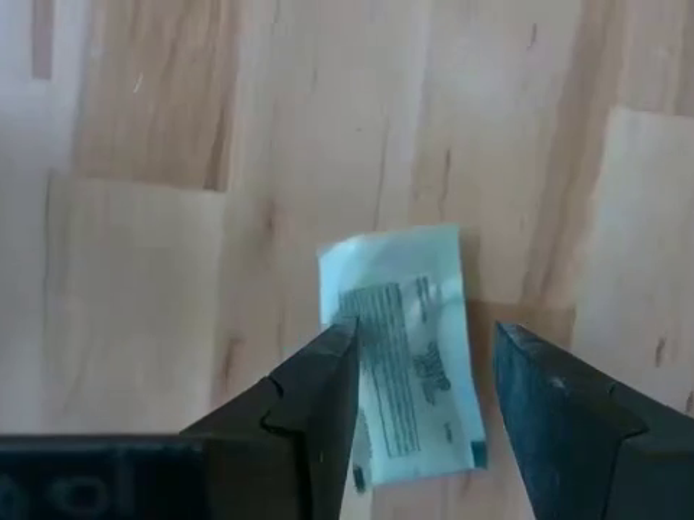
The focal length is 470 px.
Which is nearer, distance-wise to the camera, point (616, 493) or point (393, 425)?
point (616, 493)

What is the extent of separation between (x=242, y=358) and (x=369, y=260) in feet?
0.13

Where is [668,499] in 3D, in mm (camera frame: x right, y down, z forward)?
(37, 28, 50)

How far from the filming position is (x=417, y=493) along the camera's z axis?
0.12 meters

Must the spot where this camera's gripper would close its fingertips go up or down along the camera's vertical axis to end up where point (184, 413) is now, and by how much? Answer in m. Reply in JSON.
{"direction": "down", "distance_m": 0.019}

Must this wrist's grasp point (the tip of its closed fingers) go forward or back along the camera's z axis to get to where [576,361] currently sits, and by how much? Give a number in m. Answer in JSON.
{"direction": "back", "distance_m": 0.027}

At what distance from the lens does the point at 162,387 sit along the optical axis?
0.12 meters

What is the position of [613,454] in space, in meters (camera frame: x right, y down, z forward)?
(0.037, 0.027, 0.061)

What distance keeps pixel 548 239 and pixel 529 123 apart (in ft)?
0.09

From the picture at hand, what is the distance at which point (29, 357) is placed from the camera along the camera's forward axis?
12.5cm

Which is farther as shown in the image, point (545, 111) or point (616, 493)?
point (545, 111)

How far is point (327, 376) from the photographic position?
0.258 ft

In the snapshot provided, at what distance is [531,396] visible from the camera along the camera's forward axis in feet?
0.29

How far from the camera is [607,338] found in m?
0.11

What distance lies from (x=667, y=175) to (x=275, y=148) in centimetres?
9.4

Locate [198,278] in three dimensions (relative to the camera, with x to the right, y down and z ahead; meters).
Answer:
(-0.036, 0.004, 0.119)

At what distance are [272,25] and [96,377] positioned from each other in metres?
0.10

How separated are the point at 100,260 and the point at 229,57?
0.192 ft

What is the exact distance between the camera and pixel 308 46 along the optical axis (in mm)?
111

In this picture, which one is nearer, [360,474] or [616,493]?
[616,493]

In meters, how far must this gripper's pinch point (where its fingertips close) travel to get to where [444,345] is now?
0.004

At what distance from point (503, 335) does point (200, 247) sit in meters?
0.07

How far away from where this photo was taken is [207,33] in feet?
0.37

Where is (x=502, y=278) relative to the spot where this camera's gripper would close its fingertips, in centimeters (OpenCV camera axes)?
(1.7, -1.6, 0.3)

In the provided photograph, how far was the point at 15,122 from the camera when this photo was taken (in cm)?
12.0
